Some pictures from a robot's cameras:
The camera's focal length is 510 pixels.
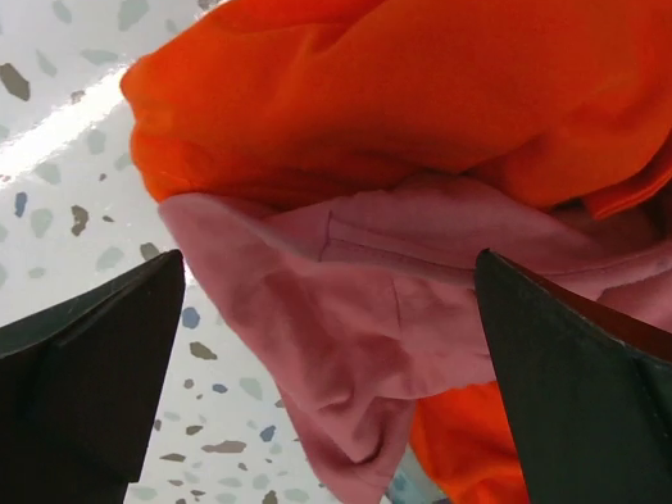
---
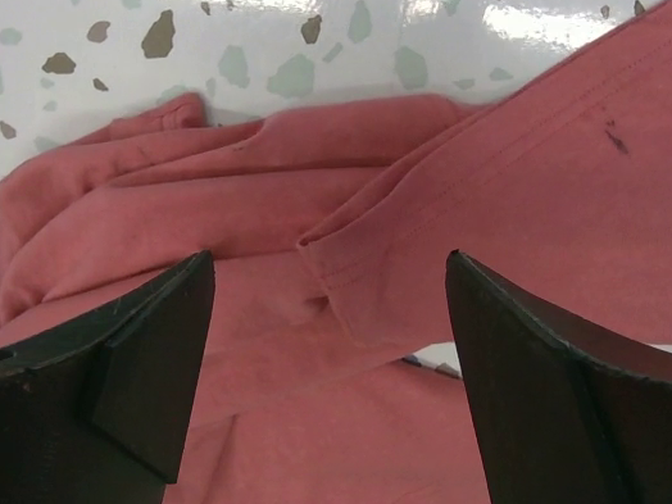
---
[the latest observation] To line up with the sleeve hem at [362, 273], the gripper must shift right.
